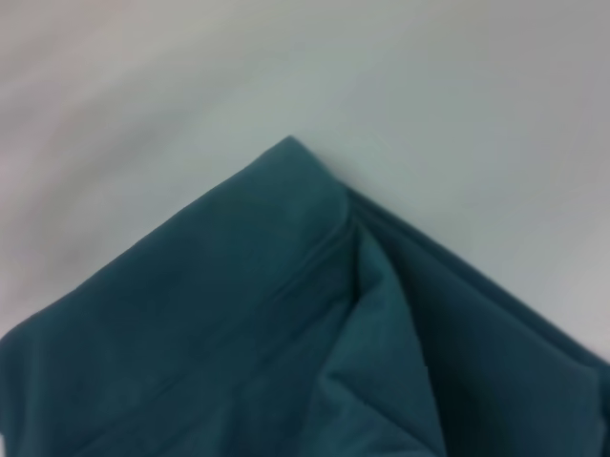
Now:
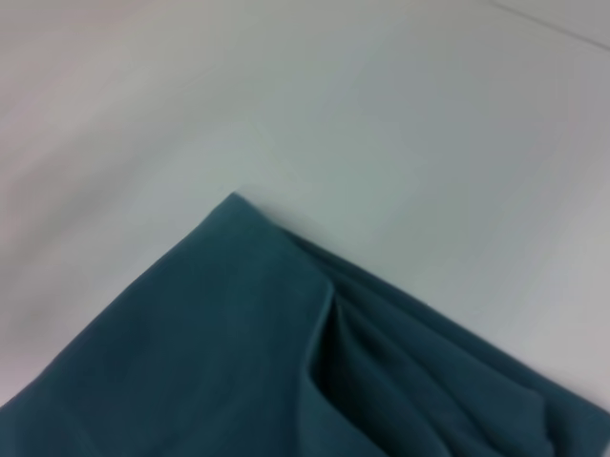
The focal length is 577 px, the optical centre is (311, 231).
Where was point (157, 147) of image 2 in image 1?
[211, 92]
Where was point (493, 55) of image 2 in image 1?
[572, 17]
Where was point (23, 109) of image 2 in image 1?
[75, 46]
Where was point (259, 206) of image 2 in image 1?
[317, 156]
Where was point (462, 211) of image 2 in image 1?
[535, 173]
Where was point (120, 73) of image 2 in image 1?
[176, 16]
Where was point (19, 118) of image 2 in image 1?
[70, 56]
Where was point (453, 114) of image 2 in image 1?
[529, 74]
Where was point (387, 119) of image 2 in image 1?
[456, 76]
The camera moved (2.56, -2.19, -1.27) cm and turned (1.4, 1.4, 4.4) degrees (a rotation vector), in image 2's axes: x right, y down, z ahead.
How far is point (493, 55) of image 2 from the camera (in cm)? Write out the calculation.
Same point in image 1: (572, 17)
Lens distortion: small
With the camera's turn undone = (572, 17) rotated by (-1.4, -1.4, -4.4) degrees = (537, 17)
Shift in x = 537 - 493 = 44 px
Pixels from centre = 537 - 311 = 226 px
Depth = (focal length * move right - pixels from centre * move ahead) / shift = (577 * 2.56 - 226 * (-1.27)) / 44 = (1477.12 - (-287.02)) / 44 = 1764.14 / 44 = 40.1 cm
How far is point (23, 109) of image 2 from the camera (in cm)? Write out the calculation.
Same point in image 1: (75, 46)
Lens distortion: small
With the camera's turn undone = (75, 46) rotated by (-1.4, -1.4, -4.4) degrees = (47, 79)
Shift in y = 79 - 109 = -30 px
Pixels from centre = 79 - 231 = -152 px
Depth = (focal length * move down - pixels from centre * move ahead) / shift = (577 * (-2.19) - (-152) * (-1.27)) / (-30) = (-1263.63 - 193.04) / (-30) = -1456.67 / (-30) = 48.6 cm
